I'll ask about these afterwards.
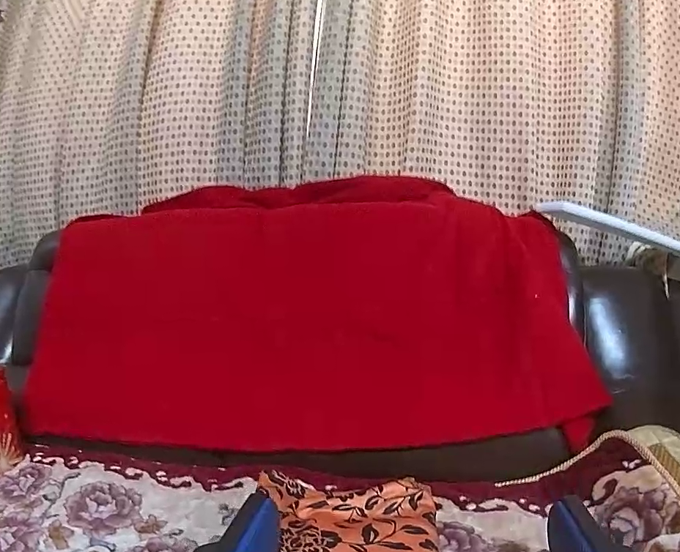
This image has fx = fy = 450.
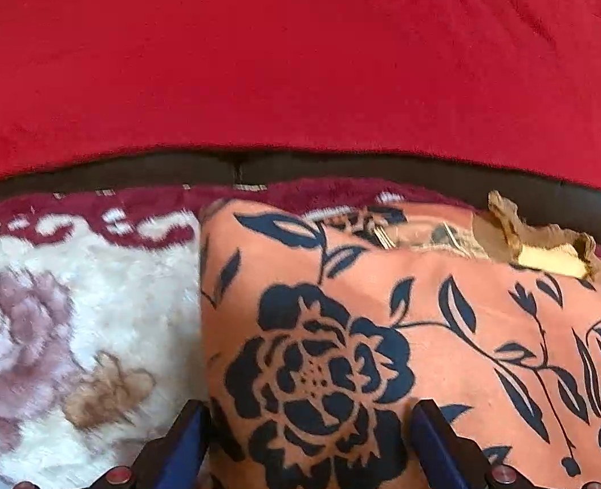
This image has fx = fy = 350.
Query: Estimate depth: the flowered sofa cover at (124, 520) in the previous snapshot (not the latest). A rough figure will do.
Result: Roughly 0.61 meters.
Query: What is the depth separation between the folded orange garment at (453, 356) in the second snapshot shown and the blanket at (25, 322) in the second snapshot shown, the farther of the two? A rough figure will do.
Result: Estimated 0.05 meters.
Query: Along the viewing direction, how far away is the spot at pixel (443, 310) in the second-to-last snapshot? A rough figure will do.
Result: The spot at pixel (443, 310) in the second-to-last snapshot sits about 0.91 meters away.
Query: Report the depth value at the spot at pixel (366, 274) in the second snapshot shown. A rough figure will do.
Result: The depth is 0.13 meters.
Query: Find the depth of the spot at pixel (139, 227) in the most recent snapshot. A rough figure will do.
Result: About 0.25 meters from the camera.
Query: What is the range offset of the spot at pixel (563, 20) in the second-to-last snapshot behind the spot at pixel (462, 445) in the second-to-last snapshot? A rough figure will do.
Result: Something like 0.36 meters.
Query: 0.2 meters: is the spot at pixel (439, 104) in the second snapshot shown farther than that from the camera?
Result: yes
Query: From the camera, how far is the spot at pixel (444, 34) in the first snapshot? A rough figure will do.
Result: Looks like 1.20 meters.
